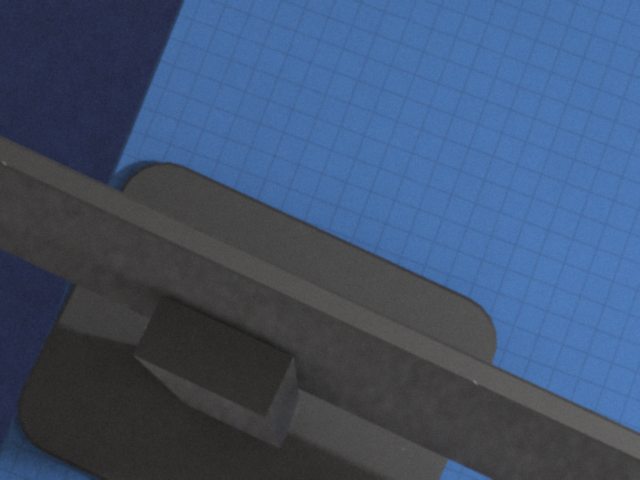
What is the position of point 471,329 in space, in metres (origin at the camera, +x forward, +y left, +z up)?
(0.935, -0.081, -0.048)

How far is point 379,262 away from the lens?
3.085ft

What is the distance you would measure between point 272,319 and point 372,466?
0.358 m

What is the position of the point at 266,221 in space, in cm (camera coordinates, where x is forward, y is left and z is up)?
(94.4, 2.9, 1.0)

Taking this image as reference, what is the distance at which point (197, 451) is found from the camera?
3.032 feet

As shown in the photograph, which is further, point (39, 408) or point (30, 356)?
point (30, 356)

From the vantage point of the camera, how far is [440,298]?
93.7cm

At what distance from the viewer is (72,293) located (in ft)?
3.076

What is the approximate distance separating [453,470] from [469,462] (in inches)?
5.67

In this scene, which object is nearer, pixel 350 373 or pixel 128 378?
pixel 350 373

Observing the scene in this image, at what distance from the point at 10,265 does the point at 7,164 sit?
4.290 ft

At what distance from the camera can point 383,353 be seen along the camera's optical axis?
1.729 ft

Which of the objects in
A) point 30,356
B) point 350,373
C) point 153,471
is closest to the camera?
point 350,373

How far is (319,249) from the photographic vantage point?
94.2 centimetres

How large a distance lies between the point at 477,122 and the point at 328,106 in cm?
8.2

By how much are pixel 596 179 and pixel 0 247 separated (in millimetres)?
328

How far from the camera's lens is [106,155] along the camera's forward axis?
1817 millimetres

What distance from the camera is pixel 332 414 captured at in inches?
36.51

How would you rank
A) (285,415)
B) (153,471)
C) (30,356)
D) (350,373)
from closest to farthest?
1. (350,373)
2. (285,415)
3. (153,471)
4. (30,356)

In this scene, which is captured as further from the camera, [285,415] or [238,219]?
[238,219]

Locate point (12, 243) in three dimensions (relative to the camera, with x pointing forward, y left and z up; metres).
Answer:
(0.779, 0.136, -0.002)

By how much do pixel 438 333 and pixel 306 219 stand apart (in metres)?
0.095

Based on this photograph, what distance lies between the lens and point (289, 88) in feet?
3.169
